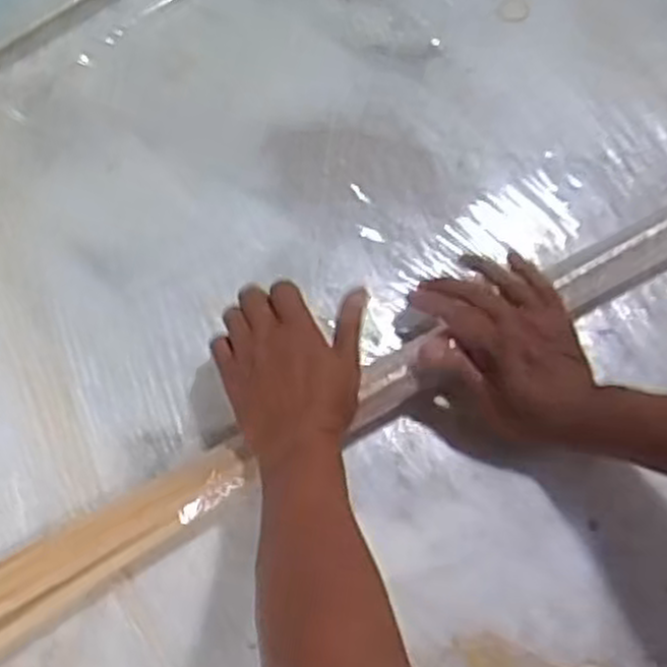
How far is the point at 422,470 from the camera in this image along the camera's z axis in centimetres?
69.0

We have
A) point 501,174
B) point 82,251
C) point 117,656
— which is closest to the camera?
point 117,656

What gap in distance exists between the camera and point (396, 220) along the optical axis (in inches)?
30.73

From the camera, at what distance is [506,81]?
840 millimetres

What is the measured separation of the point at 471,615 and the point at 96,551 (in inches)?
11.71

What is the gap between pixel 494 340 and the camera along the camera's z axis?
0.686 metres

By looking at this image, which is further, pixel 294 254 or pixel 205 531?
pixel 294 254

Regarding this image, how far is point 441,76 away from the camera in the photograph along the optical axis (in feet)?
2.757

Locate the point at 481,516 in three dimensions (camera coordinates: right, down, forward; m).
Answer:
(0.116, 0.148, 0.680)

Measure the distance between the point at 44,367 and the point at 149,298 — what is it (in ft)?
0.375

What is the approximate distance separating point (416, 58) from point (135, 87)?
0.929 feet

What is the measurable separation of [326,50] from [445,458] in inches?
17.47

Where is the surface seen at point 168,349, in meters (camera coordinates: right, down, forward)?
(-0.148, 0.014, 0.716)

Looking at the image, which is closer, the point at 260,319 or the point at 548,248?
the point at 260,319

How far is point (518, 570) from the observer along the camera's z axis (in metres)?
0.670

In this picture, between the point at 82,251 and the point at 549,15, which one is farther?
the point at 549,15

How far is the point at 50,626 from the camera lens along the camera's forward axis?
2.024ft

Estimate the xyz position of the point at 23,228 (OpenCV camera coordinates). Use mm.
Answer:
(-288, -99, 729)

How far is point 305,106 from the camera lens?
2.701 ft

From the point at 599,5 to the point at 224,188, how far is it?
1.379 ft

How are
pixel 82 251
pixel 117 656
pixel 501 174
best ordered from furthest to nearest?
pixel 501 174, pixel 82 251, pixel 117 656

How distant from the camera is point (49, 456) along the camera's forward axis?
0.666 meters

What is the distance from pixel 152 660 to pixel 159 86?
21.38 inches
